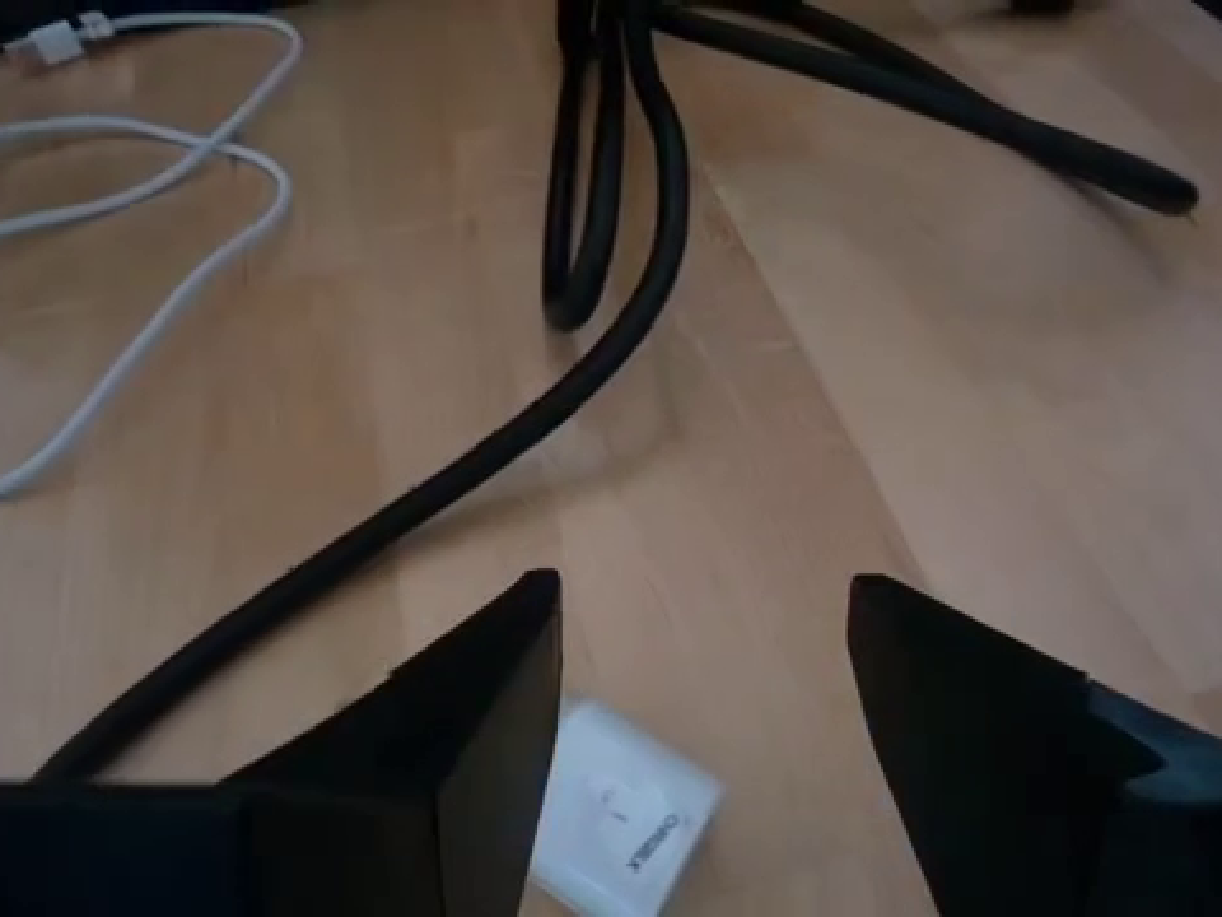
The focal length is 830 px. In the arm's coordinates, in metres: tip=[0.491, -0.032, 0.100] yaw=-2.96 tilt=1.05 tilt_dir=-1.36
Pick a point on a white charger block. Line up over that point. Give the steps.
White charger block: at (625, 813)
Going straight down, the gripper lands at: (695, 768)
Error right in the picture ≈ -0.013 m
Error up in the picture ≈ -0.009 m
Picture right, in the arm's axes = (cos(yaw), sin(yaw)) = (cos(-2.96), sin(-2.96)) = (-0.984, -0.181)
Picture up, in the arm's axes = (-sin(yaw), cos(yaw)) = (0.181, -0.984)
Move = error right * picture right + error up * picture up = -0.013 * (-0.984, -0.181) + (-0.009) * (0.181, -0.984) = (0.011, 0.011) m
New position = tip + move = (0.491, -0.032) + (0.011, 0.011) = (0.502, -0.021) m
Length of the move = sqrt(0.011^2 + 0.011^2) = 0.016 m
Lined up before moving (within 0.02 m)? 0.016 < 0.02, so yes
